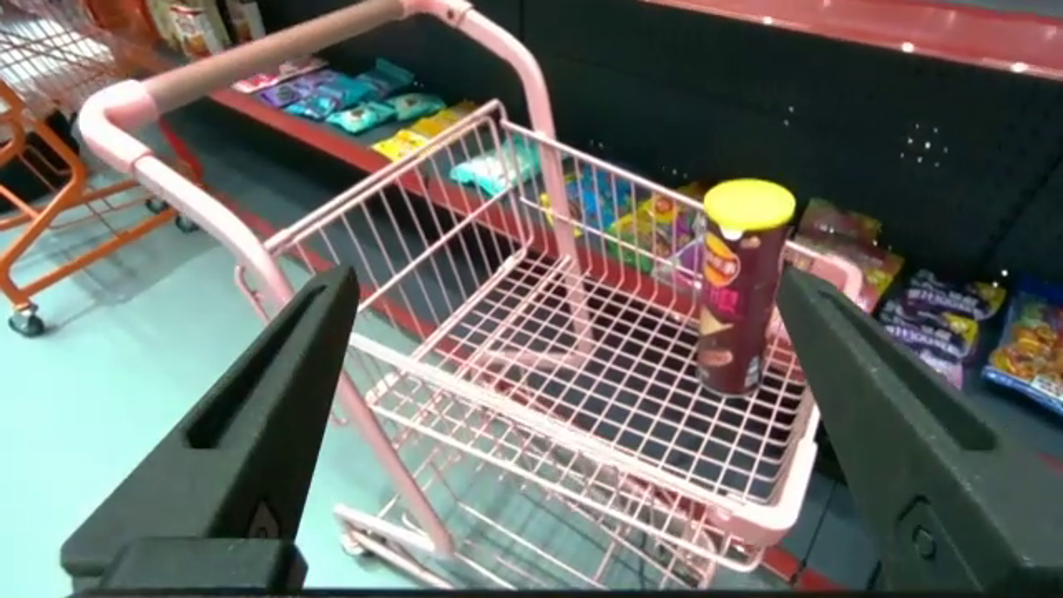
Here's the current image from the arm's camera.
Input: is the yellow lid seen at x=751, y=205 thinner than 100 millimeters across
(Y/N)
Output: Y.
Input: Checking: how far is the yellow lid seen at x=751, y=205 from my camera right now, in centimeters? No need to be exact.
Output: Roughly 43 centimeters.
